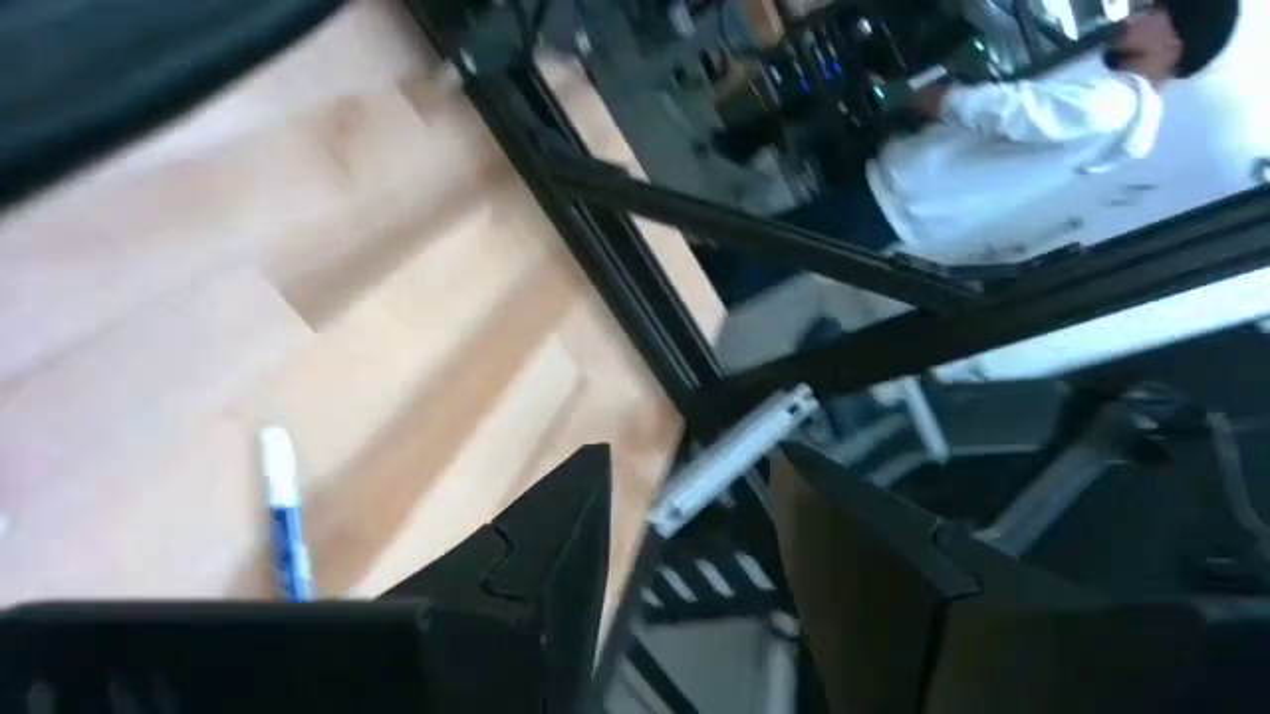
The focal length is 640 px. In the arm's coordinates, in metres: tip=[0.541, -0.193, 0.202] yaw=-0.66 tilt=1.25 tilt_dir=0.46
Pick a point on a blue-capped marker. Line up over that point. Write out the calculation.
Blue-capped marker: at (284, 512)
Where the gripper would land: (176, 662)
Error right in the picture ≈ 0.013 m
Error up in the picture ≈ 0.055 m
Picture right, in the arm's axes = (cos(yaw), sin(yaw)) = (cos(-0.66), sin(-0.66)) = (0.790, -0.613)
Picture up, in the arm's axes = (-sin(yaw), cos(yaw)) = (0.613, 0.790)
Move = error right × picture right + error up × picture up = 0.013 × (0.790, -0.613) + 0.055 × (0.613, 0.790) = (0.044, 0.035) m
New position = tip + move = (0.541, -0.193) + (0.044, 0.035) = (0.585, -0.158) m
Distance to move = √(0.044² + 0.035²) = 0.056 m
Already lined up (within 0.02 m)? 0.056 ≥ 0.02, so no
